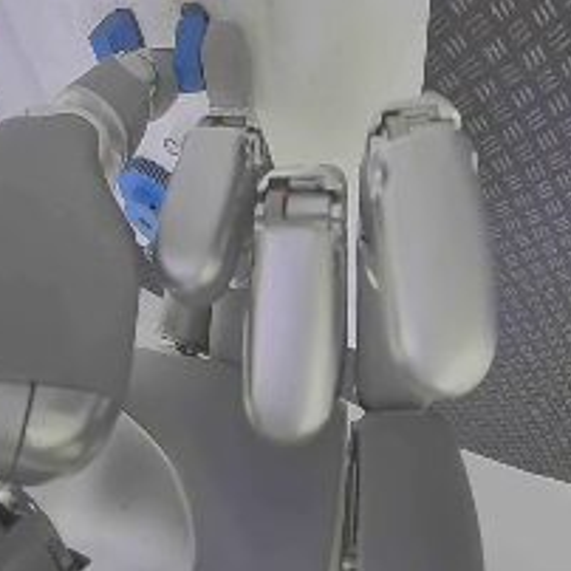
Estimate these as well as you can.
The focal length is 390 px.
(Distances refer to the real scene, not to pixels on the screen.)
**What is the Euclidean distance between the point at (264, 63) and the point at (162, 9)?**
4.1 centimetres

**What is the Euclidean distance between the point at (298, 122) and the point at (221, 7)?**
4.6 centimetres

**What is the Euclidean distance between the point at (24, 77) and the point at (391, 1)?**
22.9 centimetres

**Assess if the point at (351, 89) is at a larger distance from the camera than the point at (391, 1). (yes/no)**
yes

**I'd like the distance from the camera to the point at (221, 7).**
10.9 centimetres

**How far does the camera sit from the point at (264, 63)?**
12.3 centimetres

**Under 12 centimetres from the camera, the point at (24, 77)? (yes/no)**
no

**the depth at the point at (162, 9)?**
11.7 centimetres

